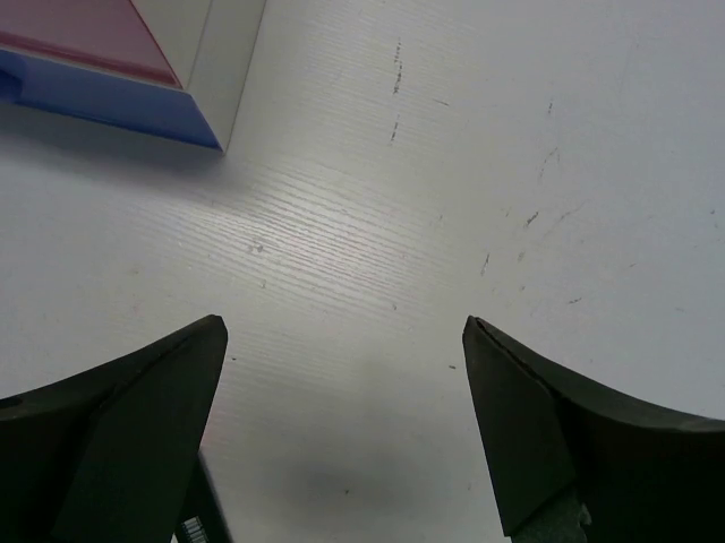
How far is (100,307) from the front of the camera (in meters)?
0.26

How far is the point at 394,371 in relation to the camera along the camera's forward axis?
0.894 ft

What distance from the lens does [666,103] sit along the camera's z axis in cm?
30.7

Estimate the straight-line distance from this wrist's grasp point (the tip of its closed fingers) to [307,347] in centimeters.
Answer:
12.6

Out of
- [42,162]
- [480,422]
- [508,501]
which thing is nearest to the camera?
[508,501]

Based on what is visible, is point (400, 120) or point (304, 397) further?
point (400, 120)

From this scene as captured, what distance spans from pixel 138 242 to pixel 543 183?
0.26 meters

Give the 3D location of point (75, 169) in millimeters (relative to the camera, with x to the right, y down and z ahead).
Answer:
(-175, -66, 267)

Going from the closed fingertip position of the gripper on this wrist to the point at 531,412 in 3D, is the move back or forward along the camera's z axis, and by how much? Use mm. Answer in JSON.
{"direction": "back", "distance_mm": 57}

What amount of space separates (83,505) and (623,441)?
3.39 inches

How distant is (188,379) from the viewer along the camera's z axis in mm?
118

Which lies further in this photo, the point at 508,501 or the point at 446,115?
the point at 446,115

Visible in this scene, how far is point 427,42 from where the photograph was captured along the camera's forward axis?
295 mm

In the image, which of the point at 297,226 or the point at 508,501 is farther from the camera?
the point at 297,226

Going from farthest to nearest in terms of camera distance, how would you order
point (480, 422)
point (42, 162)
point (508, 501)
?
1. point (42, 162)
2. point (480, 422)
3. point (508, 501)

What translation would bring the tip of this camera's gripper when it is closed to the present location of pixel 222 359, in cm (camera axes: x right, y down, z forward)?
(-4.1, 1.1, -0.1)

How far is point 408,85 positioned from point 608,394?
255 millimetres

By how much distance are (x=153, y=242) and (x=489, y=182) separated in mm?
215

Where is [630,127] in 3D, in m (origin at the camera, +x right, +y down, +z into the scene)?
(0.184, -0.104, 0.302)

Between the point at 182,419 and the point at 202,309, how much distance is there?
16.1cm

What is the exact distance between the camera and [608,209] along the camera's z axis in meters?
0.29

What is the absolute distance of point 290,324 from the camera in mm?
270

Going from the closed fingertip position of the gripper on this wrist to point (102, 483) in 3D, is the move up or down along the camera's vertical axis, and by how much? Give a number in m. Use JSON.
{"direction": "down", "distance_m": 0.021}

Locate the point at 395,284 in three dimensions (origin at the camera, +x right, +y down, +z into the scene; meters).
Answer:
(0.021, 0.004, 0.278)

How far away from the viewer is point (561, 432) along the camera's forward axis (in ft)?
0.26

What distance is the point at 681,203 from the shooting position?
0.987ft

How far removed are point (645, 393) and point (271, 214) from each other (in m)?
0.27
